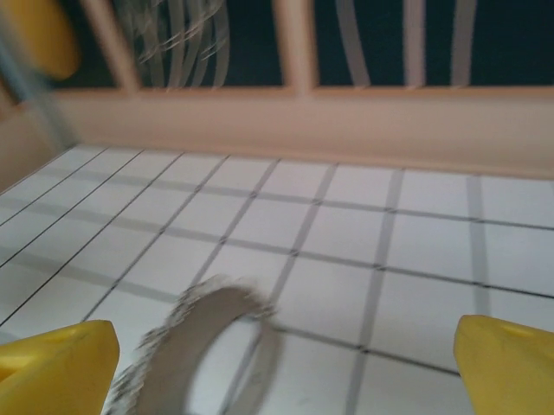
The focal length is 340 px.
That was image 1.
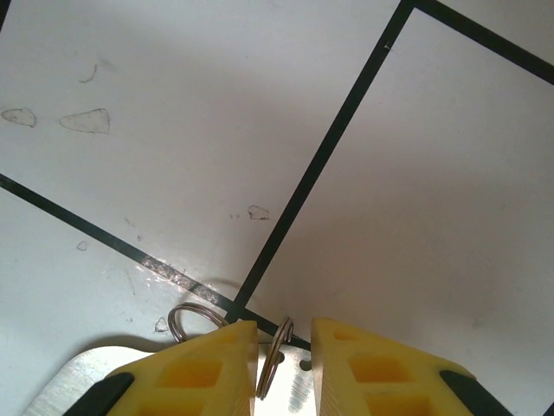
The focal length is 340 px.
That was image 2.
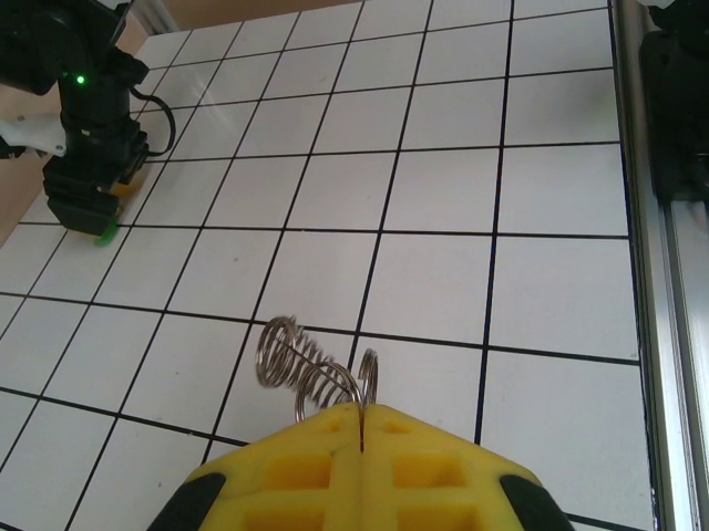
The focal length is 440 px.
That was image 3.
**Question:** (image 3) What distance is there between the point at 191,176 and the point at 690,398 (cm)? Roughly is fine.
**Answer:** 51 centimeters

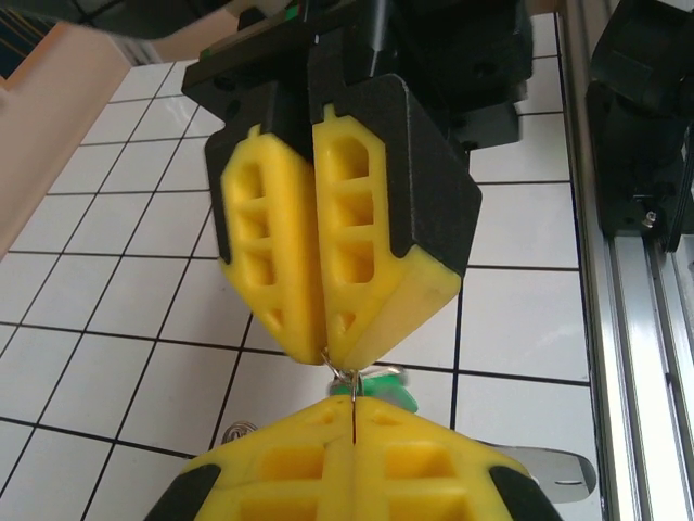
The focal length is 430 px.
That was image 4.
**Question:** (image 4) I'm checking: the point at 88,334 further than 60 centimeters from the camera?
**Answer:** No

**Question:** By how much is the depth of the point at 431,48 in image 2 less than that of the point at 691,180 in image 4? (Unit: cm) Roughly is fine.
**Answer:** 27 centimeters

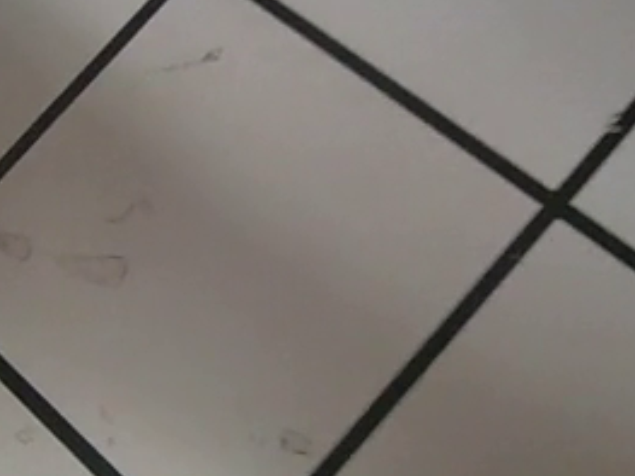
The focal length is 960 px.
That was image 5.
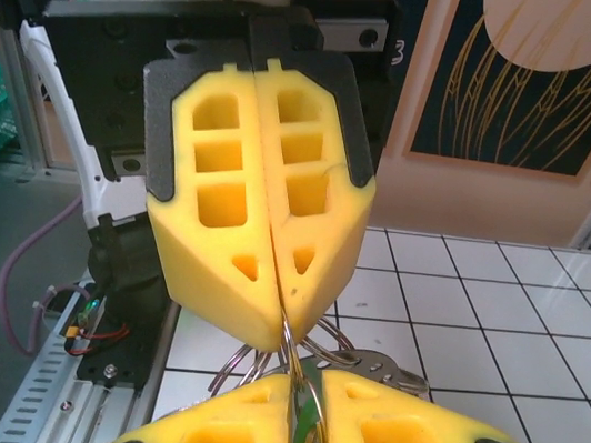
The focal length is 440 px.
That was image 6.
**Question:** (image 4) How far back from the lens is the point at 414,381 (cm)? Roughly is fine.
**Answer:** 35 centimeters

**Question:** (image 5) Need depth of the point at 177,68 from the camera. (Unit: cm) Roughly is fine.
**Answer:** 22 centimeters

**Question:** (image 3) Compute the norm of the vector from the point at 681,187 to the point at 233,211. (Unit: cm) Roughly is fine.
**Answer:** 40 centimeters

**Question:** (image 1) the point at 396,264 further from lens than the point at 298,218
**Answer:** No

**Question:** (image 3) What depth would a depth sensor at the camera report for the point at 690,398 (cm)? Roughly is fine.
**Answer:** 27 centimeters

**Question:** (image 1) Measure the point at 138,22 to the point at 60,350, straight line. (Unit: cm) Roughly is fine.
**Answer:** 63 centimeters

